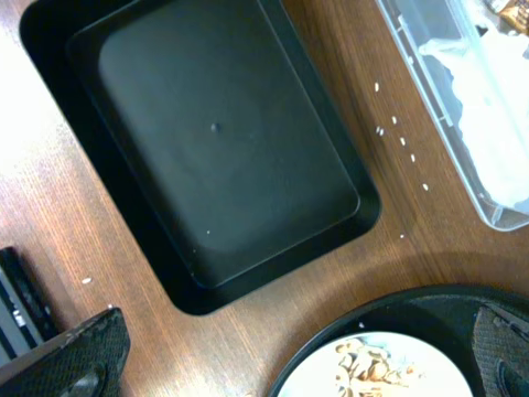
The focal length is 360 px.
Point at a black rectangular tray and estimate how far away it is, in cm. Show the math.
Position in the image: (182, 78)
Edge pixels: (97, 170), (308, 62)
Apparent size = sqrt((308 - 97)^2 + (170 - 62)^2) = 237 px
Physical size ≈ 19.5 cm
Depth = focal length * physical size / apparent size = 360 * 19.5 / 237 = 29.6 cm
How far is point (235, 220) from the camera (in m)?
0.320
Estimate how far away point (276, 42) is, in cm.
30.8
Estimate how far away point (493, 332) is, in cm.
8.6
